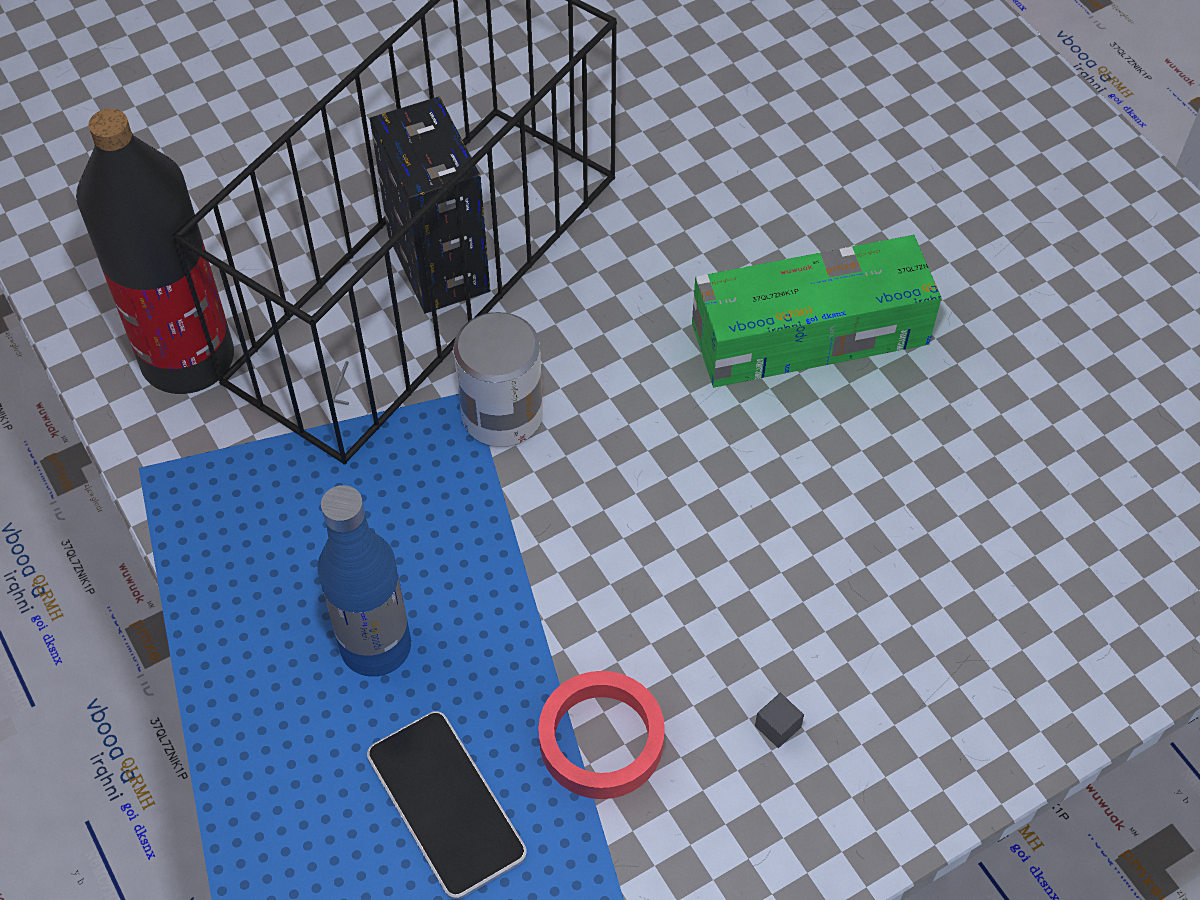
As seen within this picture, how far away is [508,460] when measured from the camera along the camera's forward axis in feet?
5.169

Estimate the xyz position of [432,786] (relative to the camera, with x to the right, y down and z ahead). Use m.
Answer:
(-0.133, 0.267, 1.400)

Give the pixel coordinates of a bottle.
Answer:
[147, 260]

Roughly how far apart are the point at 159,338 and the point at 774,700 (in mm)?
617

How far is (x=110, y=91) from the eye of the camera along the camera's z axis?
181.7 centimetres

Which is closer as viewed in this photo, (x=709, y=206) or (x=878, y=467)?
(x=878, y=467)

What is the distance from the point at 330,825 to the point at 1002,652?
0.570m

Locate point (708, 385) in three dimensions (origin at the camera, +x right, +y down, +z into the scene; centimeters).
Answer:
(10.0, -5.9, 161.9)

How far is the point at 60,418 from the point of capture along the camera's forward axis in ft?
7.922

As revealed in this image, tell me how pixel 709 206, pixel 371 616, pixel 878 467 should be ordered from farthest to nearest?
1. pixel 709 206
2. pixel 878 467
3. pixel 371 616

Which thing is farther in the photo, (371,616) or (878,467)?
(878,467)

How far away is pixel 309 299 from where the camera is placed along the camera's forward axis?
1672 mm

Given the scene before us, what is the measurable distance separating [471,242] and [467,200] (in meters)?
0.058

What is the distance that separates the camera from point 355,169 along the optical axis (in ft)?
5.774

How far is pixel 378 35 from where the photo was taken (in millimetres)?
1861

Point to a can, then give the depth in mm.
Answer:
[499, 378], 1491 mm

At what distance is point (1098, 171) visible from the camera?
69.26 inches

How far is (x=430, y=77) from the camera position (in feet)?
5.408

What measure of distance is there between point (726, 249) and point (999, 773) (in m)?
0.574
